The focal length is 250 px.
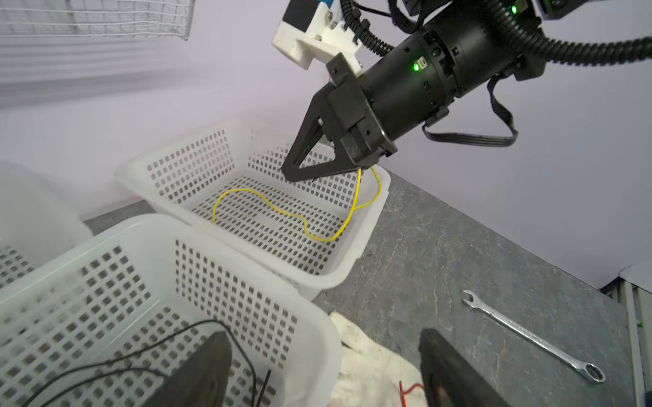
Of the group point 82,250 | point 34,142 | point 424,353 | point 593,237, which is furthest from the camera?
point 593,237

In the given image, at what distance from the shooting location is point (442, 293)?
15.42 inches

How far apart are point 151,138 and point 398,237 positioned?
1.599 feet

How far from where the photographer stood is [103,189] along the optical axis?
424mm

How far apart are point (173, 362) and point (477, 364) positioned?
0.363m

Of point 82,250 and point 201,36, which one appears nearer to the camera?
point 82,250

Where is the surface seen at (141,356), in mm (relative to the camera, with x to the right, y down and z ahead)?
(-199, 154, 261)

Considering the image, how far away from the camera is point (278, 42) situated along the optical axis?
0.212 meters

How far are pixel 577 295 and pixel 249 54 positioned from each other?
0.733 metres

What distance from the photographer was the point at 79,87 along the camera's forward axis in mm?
351

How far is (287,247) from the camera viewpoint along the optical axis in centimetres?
40.4

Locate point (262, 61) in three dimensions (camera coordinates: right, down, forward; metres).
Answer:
(-0.139, -0.290, 0.537)

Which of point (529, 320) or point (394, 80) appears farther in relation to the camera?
point (529, 320)

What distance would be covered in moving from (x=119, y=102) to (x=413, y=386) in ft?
1.846

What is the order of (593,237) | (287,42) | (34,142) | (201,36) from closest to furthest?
(287,42) < (34,142) < (201,36) < (593,237)

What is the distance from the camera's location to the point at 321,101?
7.67 inches

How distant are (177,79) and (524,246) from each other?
0.774m

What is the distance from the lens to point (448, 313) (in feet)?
1.204

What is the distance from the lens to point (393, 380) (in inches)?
11.19

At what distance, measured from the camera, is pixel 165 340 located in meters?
0.271

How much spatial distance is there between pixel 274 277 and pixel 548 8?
0.265m

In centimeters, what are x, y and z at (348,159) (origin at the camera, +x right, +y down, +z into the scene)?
(1.7, -3.1, 19.0)

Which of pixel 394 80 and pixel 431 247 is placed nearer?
pixel 394 80
